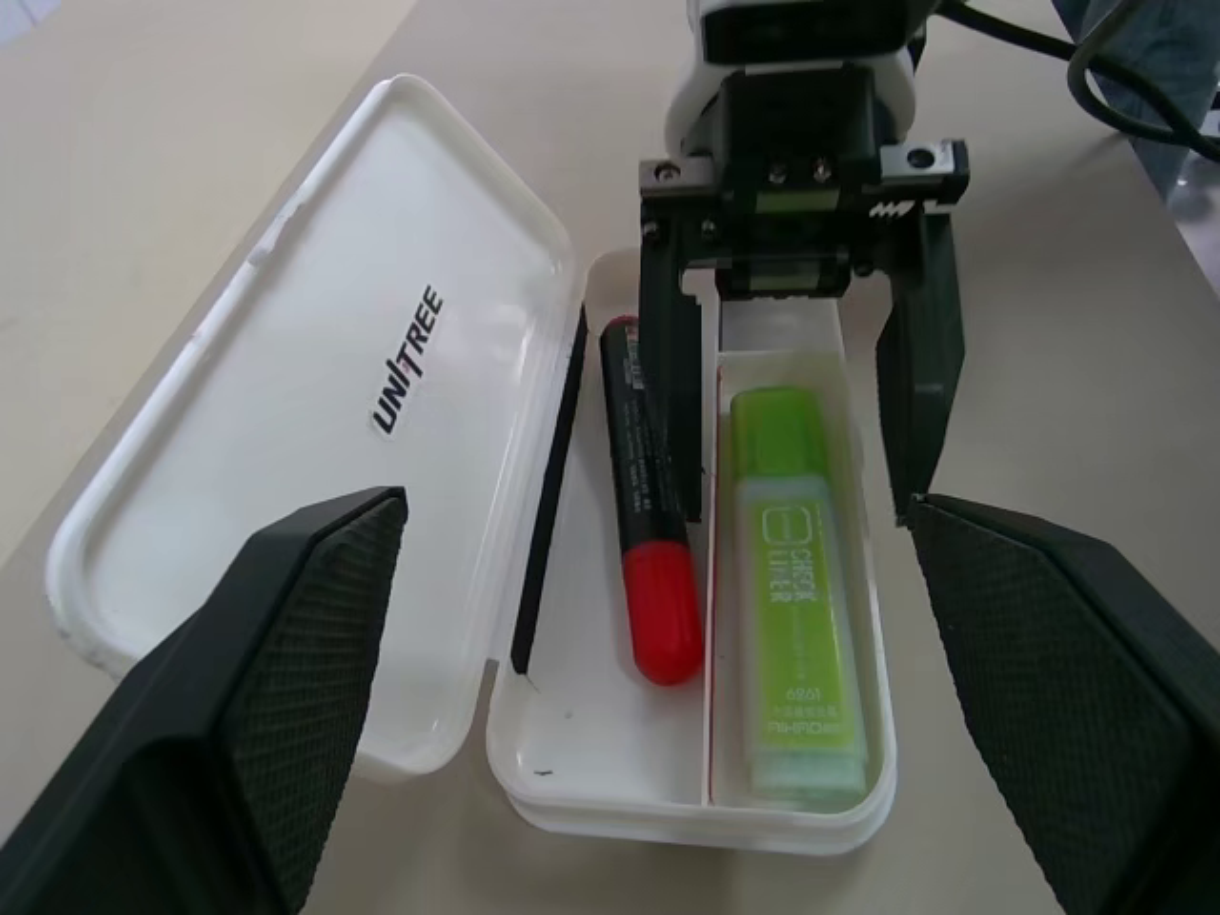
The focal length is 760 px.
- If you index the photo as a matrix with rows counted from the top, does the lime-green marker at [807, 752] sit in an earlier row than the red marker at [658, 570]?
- No.
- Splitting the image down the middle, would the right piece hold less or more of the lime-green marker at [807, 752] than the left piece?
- More.
